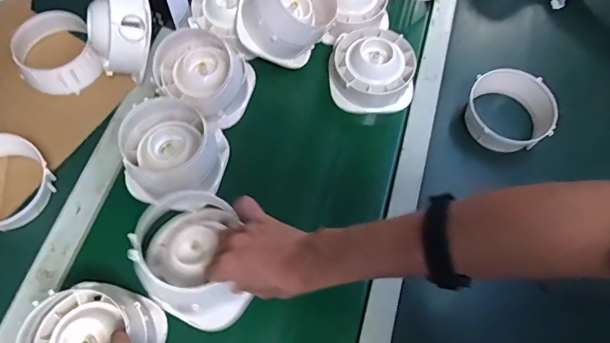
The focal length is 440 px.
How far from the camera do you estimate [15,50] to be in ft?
2.151

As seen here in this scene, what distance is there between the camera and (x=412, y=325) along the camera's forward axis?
544 mm

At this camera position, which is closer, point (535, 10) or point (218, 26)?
point (218, 26)

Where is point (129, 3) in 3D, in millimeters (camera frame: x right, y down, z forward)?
(-241, -231, 600)

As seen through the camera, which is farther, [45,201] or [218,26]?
[218,26]

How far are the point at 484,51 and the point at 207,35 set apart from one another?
48.6cm

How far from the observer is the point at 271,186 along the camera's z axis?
745 millimetres

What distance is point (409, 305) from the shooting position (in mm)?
545

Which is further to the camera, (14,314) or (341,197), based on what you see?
(341,197)

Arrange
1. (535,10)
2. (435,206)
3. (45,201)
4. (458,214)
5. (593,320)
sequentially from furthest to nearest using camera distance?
(535,10)
(45,201)
(593,320)
(435,206)
(458,214)

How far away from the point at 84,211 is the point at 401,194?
457 mm

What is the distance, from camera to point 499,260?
0.339 metres

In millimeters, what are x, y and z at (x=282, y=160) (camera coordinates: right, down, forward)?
(-38, -19, 749)

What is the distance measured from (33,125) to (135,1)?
0.244 meters

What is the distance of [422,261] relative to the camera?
39.4cm

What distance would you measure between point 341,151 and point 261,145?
0.455ft

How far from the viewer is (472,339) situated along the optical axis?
1.771 feet

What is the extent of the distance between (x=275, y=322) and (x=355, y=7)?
529mm

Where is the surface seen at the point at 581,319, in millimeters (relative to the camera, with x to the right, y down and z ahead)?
(345, 184, 546)

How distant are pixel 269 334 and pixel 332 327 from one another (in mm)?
80

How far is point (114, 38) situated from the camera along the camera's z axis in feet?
1.990

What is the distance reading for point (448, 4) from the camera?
0.801 meters

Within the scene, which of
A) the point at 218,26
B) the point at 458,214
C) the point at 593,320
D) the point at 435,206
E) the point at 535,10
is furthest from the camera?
the point at 535,10
